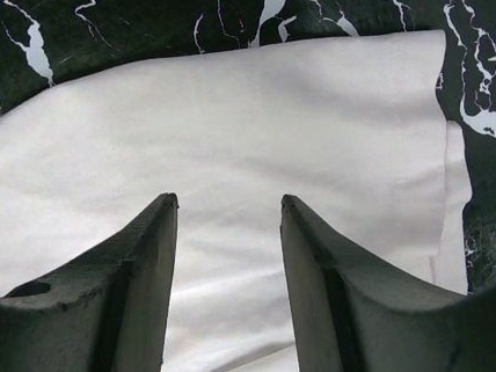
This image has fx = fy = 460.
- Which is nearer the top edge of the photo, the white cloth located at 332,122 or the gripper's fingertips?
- the white cloth located at 332,122
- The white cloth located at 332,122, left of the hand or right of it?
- right
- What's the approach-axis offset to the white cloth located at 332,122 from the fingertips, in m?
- approx. 0.083 meters
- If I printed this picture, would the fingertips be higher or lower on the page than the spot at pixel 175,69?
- lower
